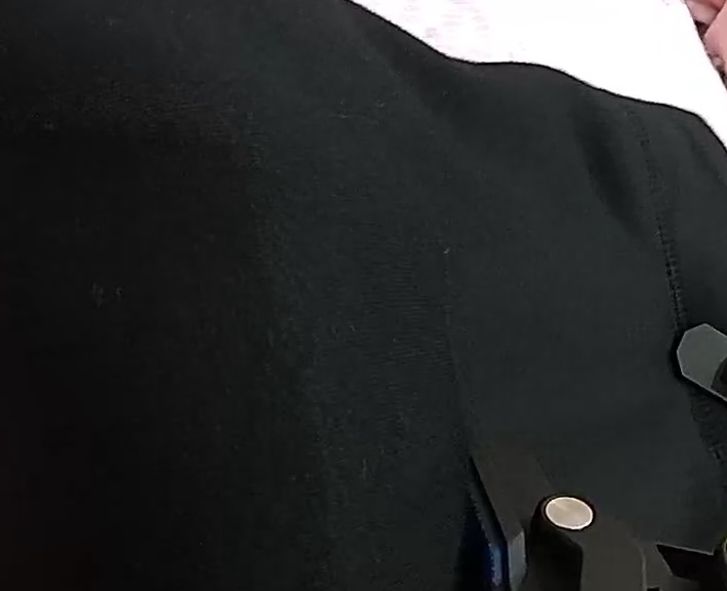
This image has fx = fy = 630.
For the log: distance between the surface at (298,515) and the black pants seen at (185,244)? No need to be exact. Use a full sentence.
In the real scene, the surface at (298,515) and the black pants seen at (185,244) are separated by 4 centimetres, point to point.

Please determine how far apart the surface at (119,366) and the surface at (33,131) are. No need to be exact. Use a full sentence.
The surface at (33,131) lies at a distance from the surface at (119,366) of about 4 centimetres.

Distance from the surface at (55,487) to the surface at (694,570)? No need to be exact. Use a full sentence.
distance from the surface at (694,570) to the surface at (55,487) is roughly 9 centimetres

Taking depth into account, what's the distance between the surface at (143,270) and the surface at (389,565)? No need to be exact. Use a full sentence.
The surface at (389,565) lies at a distance from the surface at (143,270) of about 5 centimetres.

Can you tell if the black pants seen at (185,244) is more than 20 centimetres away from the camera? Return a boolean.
false

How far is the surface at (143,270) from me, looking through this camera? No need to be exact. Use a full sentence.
The range from the camera to the surface at (143,270) is 8 centimetres.

